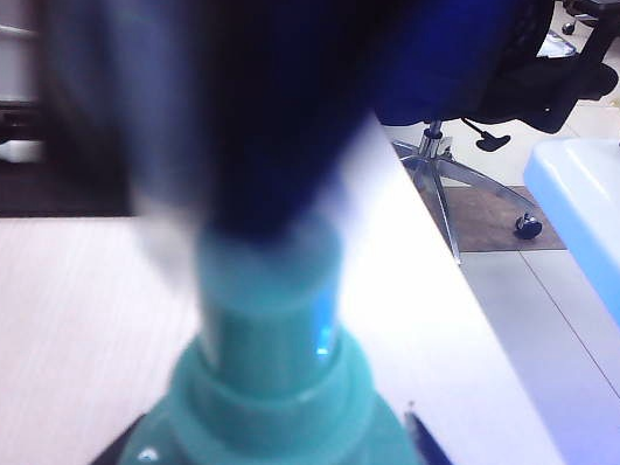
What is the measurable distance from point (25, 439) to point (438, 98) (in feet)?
3.047

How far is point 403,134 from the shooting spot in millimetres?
1409

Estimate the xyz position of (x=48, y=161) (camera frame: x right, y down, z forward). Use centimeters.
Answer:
(-11.6, -3.2, 24.1)

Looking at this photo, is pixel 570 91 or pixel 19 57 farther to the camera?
pixel 570 91

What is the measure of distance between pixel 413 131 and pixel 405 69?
0.473 m

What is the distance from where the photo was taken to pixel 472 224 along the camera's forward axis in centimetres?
135.5

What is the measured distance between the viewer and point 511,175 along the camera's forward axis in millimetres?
1435

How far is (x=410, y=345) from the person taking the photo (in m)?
0.191

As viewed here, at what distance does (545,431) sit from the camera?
0.564 feet

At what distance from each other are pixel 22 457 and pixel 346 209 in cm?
15.5

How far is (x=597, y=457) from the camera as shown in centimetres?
91.2

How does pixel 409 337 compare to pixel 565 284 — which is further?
pixel 565 284

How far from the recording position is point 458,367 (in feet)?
0.613

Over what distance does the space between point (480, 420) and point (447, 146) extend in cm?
120.1

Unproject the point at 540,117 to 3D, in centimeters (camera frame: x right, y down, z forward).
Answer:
(44.6, -22.3, 101.1)

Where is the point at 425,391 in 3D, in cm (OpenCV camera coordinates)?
(3.9, 5.3, 17.7)

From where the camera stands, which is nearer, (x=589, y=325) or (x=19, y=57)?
(x=19, y=57)

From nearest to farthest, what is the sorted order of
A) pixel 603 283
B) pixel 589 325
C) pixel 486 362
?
pixel 486 362, pixel 603 283, pixel 589 325

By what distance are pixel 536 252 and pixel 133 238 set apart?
1.260 m

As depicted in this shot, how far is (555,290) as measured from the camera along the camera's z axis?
1.214m

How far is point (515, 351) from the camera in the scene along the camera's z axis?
1.069m

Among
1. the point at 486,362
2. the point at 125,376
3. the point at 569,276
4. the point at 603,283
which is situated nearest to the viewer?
the point at 125,376
